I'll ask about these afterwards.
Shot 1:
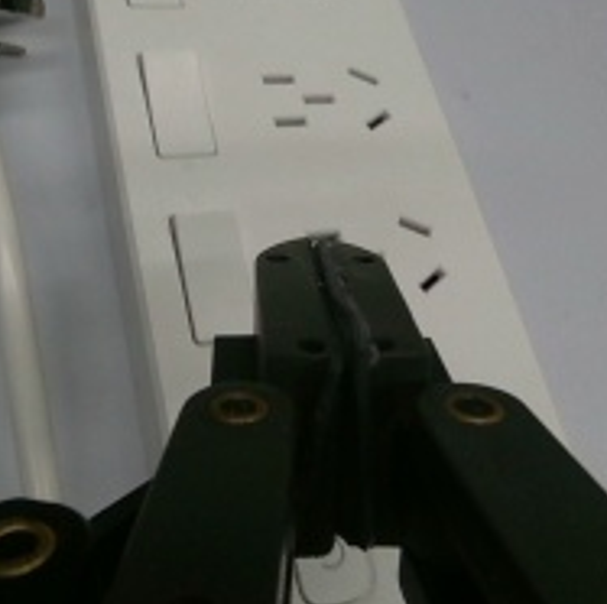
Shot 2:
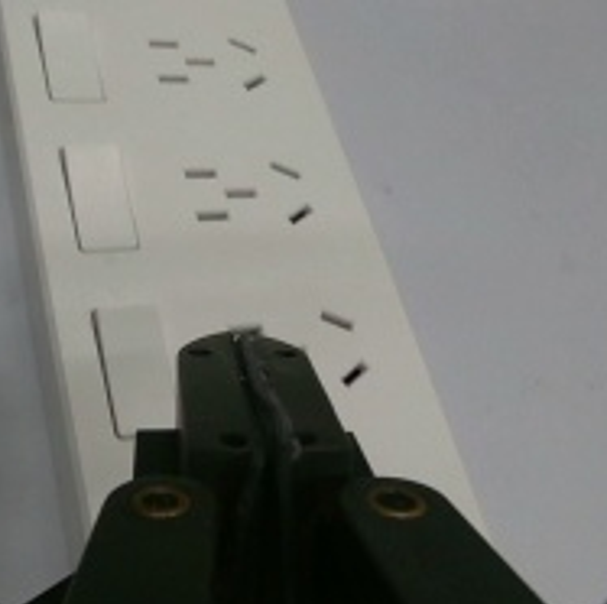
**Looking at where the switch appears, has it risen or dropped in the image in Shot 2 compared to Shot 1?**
Dropped

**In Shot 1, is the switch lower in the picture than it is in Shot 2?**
No

